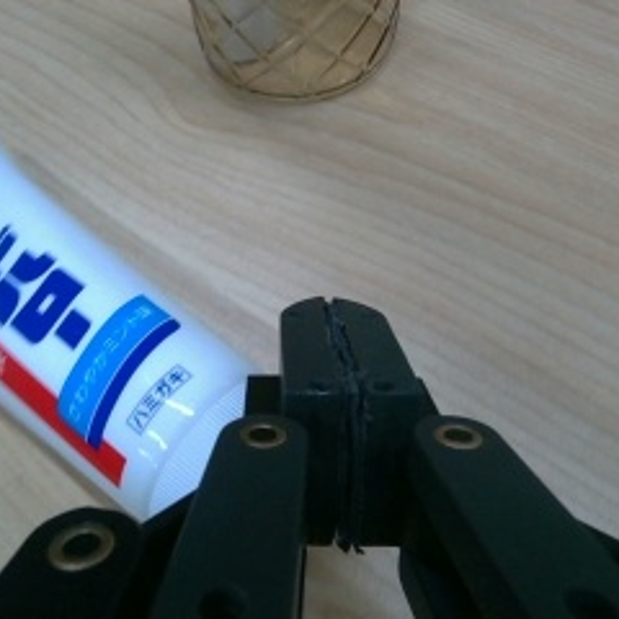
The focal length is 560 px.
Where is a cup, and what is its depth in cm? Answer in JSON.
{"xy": [295, 50], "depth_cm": 17.7}
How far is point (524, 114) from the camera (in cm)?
18.4
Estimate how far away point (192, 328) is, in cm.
13.0
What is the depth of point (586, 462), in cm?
13.3
